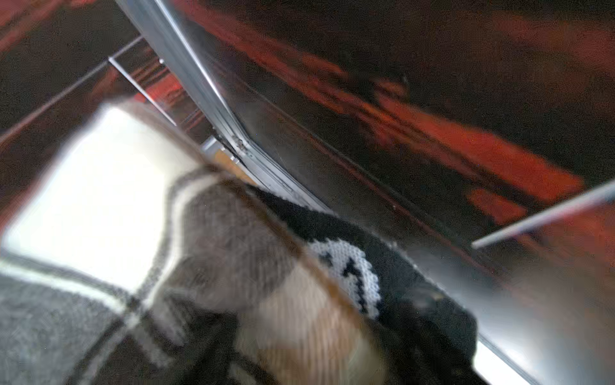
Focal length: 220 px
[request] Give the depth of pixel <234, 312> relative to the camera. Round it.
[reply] Roughly 0.10 meters
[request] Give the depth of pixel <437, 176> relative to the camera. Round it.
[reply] Roughly 0.11 meters
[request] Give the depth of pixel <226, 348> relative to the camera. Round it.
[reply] Roughly 0.09 meters
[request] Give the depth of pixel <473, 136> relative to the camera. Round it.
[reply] Roughly 0.08 meters
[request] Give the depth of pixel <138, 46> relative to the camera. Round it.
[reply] Roughly 0.26 meters
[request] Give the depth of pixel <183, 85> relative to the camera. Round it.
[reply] Roughly 0.31 meters
